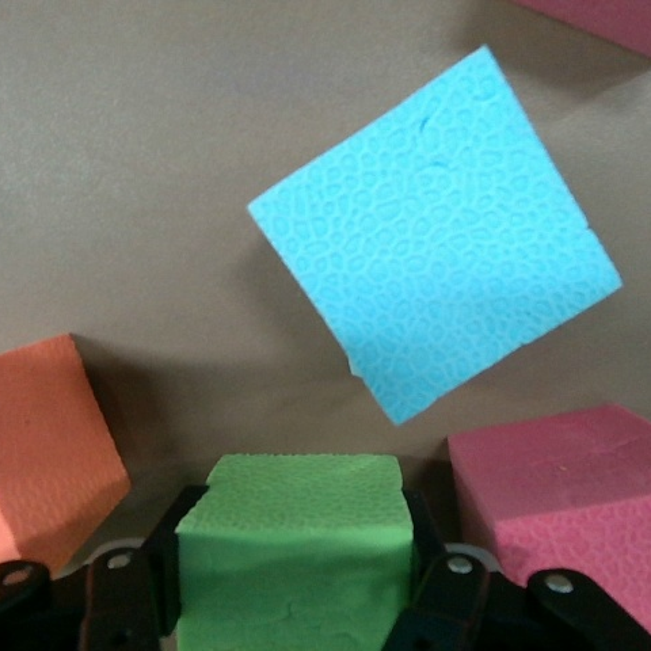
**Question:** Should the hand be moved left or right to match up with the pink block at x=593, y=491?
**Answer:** Right.

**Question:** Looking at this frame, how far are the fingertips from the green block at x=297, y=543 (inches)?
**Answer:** 1.8 inches.

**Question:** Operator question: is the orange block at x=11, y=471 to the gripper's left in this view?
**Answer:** Yes.

